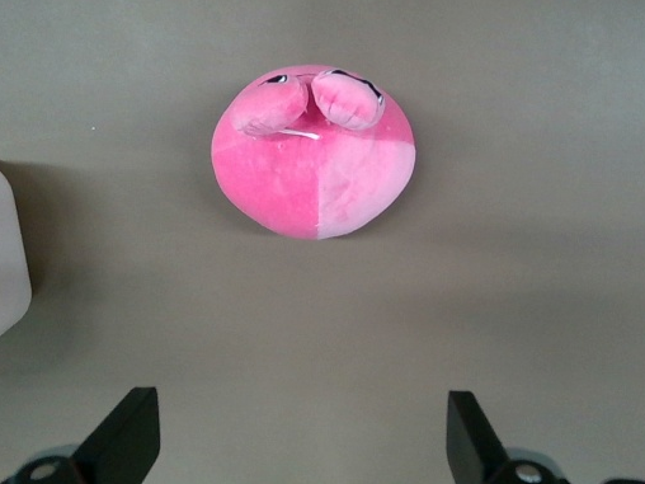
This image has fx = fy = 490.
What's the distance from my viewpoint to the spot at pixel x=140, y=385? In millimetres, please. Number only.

585

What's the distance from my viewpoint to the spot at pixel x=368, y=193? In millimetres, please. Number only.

419

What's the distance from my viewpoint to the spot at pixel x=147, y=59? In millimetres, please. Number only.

485

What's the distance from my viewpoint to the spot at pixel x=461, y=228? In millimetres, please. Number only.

521

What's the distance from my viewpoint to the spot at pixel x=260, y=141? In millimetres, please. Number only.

395

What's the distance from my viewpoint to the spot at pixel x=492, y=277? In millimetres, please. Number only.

535

